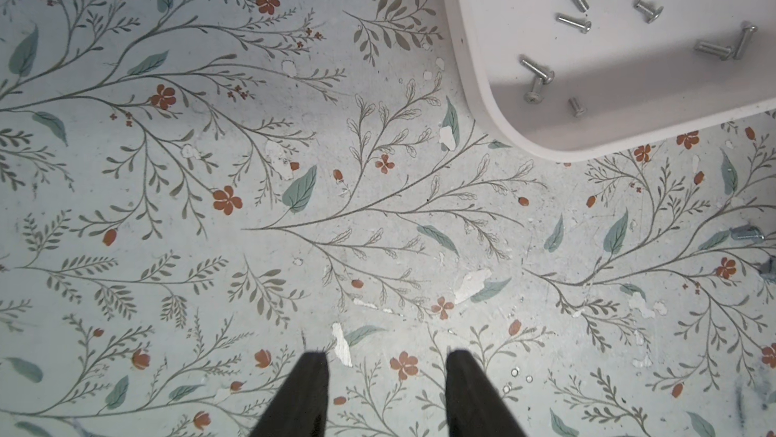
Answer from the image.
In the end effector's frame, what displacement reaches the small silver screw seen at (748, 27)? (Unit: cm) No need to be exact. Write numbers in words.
Twenty-five centimetres to the right; six centimetres up; twenty centimetres forward.
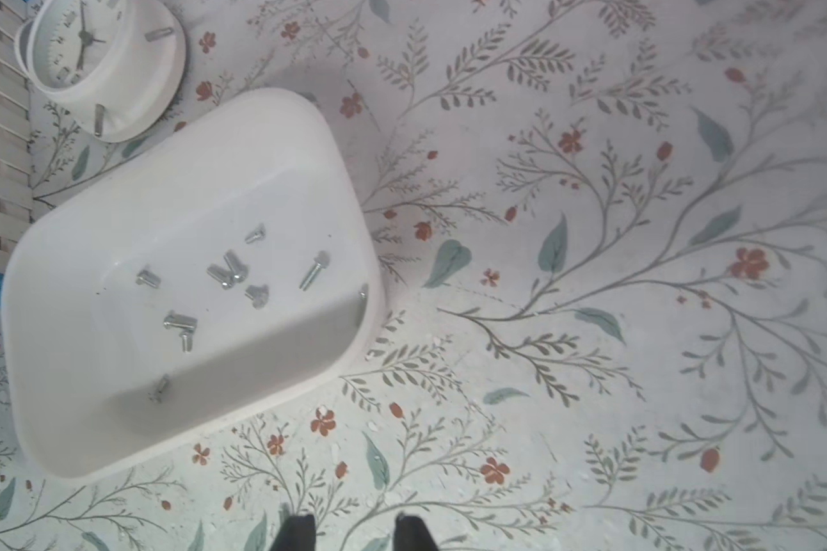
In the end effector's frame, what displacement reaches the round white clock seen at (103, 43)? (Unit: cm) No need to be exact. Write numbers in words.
Nineteen centimetres to the left; ten centimetres up; thirty centimetres forward.
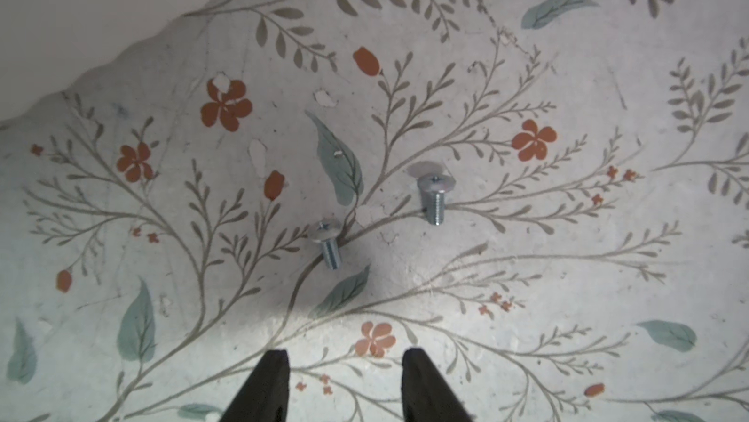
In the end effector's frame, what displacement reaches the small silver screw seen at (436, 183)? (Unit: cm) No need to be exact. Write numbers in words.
Three centimetres to the right; four centimetres up; four centimetres forward.
